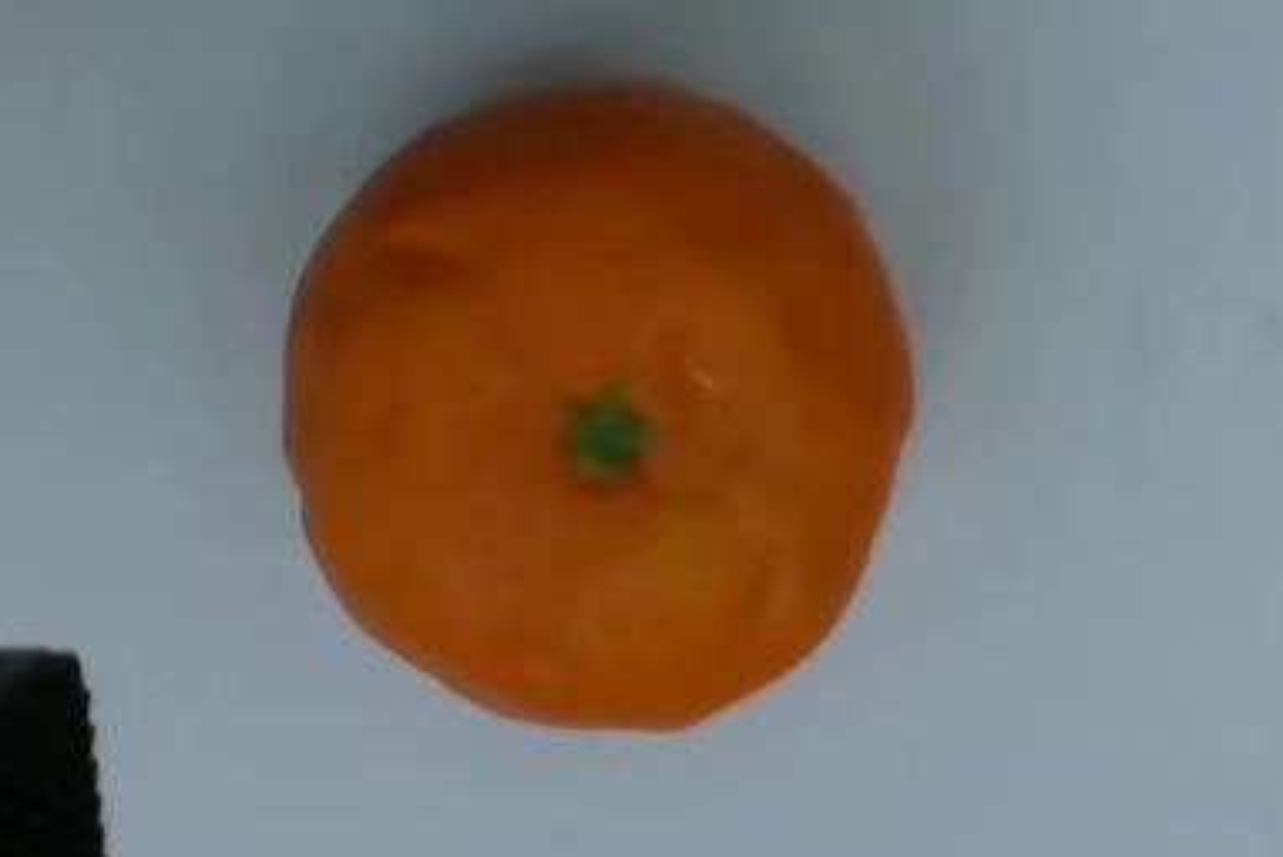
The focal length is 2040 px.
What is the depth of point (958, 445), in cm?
26.5
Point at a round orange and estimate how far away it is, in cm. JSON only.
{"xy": [599, 404], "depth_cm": 20.2}
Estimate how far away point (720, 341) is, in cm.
20.2
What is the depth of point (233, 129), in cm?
26.5
